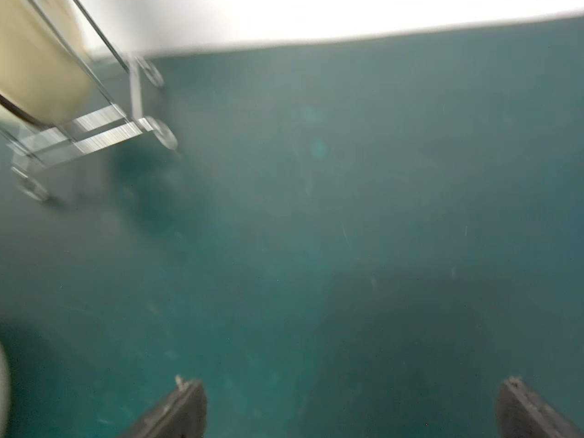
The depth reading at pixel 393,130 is 280 millimeters.
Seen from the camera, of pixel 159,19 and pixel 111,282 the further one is pixel 159,19.
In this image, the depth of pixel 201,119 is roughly 352 millimeters.
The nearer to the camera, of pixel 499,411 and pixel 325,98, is pixel 499,411.
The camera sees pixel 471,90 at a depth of 289 millimeters.
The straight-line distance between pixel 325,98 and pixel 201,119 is 135 millimeters.
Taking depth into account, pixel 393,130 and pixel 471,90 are 95 millimeters apart.
